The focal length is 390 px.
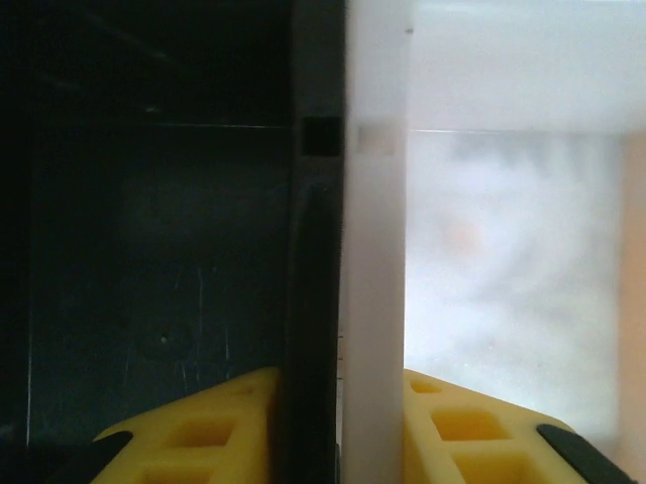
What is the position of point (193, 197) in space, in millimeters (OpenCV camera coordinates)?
(-49, -17, 144)

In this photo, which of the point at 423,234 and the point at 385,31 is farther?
the point at 423,234

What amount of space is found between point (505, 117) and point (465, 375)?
0.314 ft

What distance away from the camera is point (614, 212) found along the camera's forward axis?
147 mm

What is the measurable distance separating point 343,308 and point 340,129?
0.093ft

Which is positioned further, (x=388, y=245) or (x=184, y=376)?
(x=184, y=376)

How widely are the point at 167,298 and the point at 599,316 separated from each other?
162 millimetres

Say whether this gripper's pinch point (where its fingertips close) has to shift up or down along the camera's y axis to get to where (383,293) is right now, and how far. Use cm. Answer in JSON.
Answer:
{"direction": "up", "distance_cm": 2.6}

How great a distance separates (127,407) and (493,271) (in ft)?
0.469

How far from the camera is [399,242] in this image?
6.4 centimetres

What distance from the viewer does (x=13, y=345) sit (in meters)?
0.143

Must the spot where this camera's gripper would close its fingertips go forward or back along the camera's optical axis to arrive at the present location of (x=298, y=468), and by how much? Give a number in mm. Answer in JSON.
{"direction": "back", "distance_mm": 28}

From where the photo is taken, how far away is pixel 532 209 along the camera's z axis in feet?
0.481

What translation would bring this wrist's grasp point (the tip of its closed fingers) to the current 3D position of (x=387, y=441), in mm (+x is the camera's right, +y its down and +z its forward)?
(8, -3, -32)

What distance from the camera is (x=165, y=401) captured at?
0.142m

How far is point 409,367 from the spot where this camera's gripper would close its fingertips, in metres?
0.060

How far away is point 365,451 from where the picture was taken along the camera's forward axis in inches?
2.45

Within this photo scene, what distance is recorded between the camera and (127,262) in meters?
0.145

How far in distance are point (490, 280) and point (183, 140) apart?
12.5 cm

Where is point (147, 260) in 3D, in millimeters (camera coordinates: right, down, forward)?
(-66, 7, 145)

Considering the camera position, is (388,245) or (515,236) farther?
(515,236)

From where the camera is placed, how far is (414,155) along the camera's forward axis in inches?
5.76

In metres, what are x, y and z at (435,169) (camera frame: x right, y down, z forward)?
(0.040, -0.027, 0.145)

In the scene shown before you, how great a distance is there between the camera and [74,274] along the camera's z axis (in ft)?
0.476
